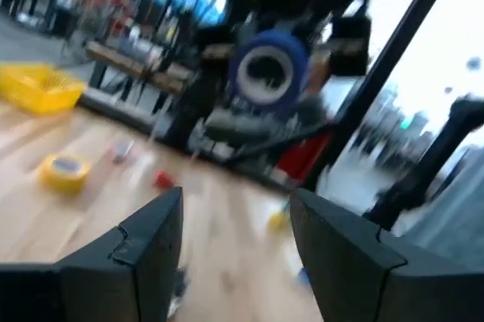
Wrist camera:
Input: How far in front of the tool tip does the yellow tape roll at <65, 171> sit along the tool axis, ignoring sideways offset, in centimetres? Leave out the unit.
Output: 28.1
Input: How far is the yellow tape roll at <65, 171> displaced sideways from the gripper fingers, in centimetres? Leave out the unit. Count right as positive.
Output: -20.0
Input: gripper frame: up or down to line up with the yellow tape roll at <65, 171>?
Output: down
